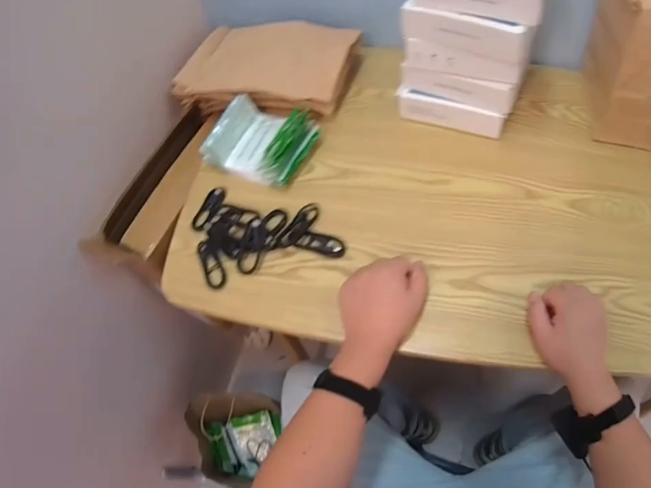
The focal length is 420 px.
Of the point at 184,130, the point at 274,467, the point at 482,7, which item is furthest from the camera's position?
the point at 184,130

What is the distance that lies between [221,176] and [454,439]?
0.95m

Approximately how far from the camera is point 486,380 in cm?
109.8

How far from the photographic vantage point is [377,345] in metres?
0.46

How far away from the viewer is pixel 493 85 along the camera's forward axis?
557 millimetres

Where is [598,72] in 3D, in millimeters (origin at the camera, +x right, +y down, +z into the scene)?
(458, -301, 574)

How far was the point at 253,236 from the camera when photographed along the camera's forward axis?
1.948ft

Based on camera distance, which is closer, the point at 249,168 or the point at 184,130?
the point at 249,168

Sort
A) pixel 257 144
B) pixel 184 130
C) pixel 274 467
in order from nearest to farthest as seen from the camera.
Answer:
pixel 274 467
pixel 257 144
pixel 184 130

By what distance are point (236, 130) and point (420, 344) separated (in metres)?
0.45

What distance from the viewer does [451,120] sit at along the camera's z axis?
0.64 meters

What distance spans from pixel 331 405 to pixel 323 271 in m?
0.20

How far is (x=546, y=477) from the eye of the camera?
49.2cm

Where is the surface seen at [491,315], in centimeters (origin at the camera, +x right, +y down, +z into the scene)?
(20.7, 9.2, 50.1)

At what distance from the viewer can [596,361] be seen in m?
0.40

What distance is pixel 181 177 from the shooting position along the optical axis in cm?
70.9

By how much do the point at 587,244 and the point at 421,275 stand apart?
0.25m

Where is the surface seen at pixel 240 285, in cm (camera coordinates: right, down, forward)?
(-12.1, 5.8, 58.9)

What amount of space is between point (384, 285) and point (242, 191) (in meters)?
0.29

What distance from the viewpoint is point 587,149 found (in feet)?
1.93

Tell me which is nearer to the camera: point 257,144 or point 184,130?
point 257,144

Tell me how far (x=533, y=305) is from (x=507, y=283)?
6.1 centimetres
